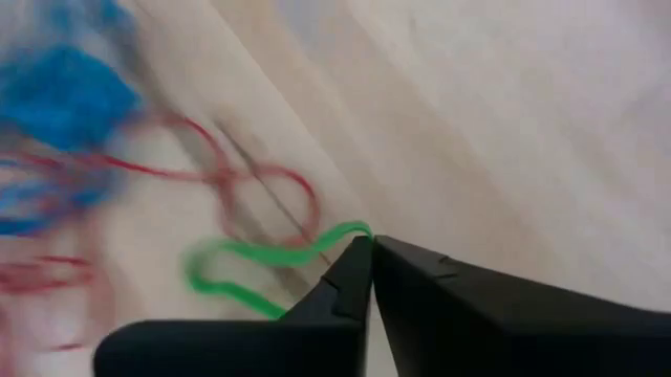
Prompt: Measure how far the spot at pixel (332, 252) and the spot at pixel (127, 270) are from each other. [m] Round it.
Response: 0.08 m.

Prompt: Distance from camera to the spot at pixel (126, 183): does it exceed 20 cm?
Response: No.

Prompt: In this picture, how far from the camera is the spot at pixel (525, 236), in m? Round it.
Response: 0.13 m.

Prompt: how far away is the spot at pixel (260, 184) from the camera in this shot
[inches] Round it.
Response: 5 in.

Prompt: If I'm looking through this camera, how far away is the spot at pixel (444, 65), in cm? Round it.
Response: 14 cm.

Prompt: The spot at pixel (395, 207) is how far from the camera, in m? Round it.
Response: 0.13 m.

